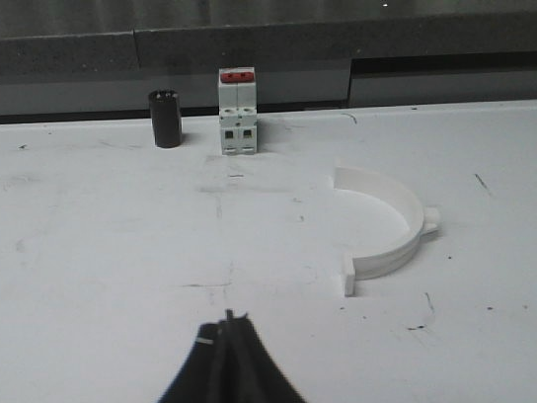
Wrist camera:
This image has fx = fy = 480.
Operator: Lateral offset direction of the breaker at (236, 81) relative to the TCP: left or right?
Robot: Right, as far as I can tell.
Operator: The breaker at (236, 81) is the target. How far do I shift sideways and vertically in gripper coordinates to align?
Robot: Shift 1.0 centimetres to the right and 3.8 centimetres up.
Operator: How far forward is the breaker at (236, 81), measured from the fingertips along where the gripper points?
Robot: Looks like 37.3 centimetres.
